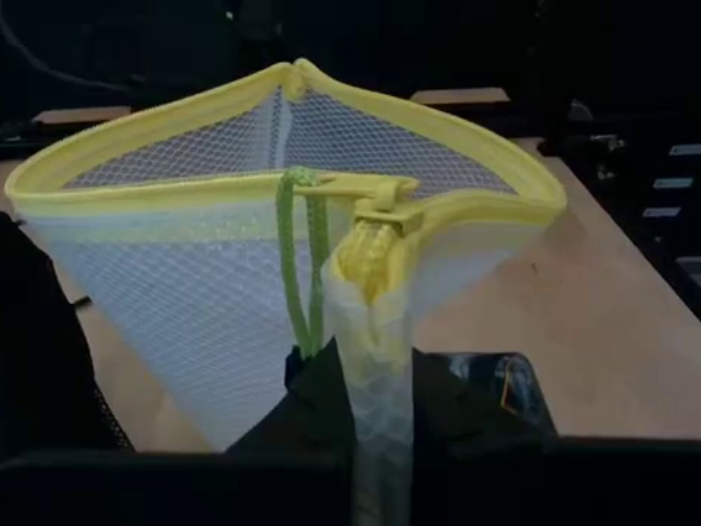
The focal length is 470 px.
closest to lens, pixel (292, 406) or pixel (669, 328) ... pixel (292, 406)
